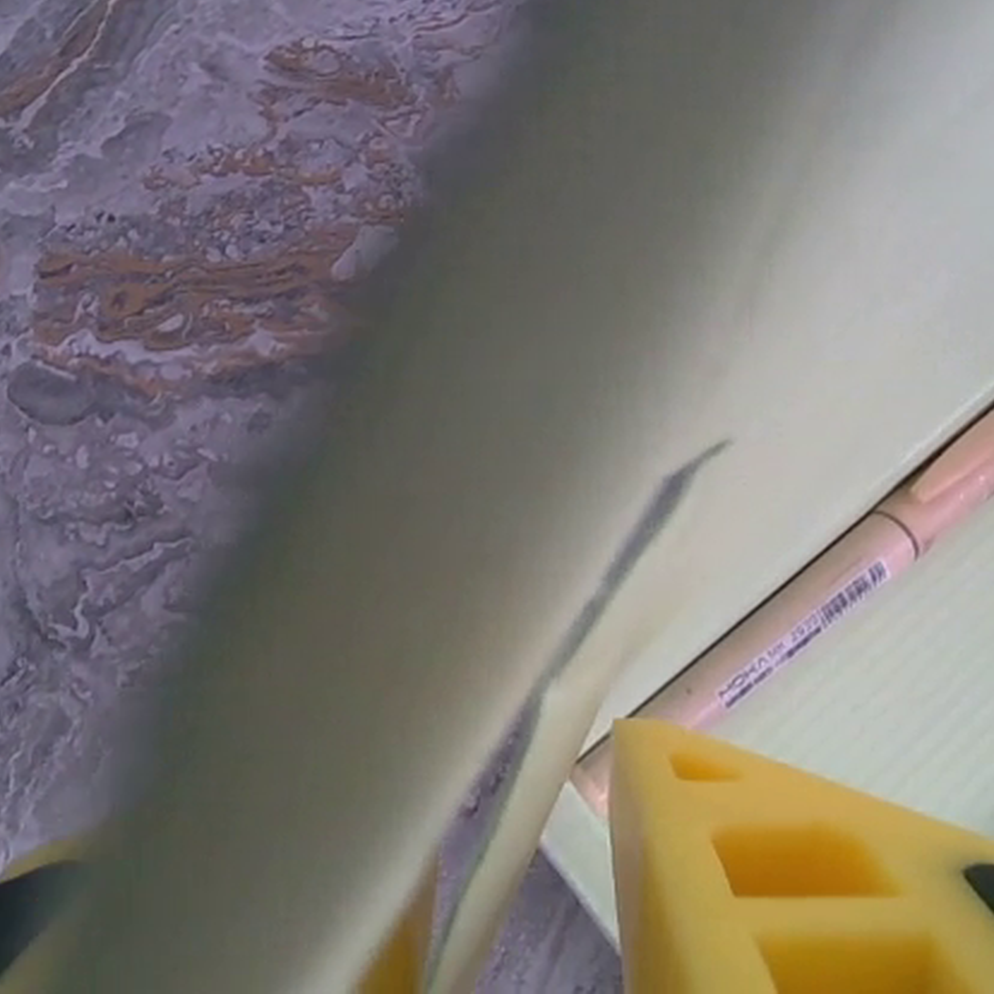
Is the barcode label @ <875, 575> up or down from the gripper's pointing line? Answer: down
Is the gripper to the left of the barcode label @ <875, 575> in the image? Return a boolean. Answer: true
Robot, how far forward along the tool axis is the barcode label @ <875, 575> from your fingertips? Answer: approx. 82 mm
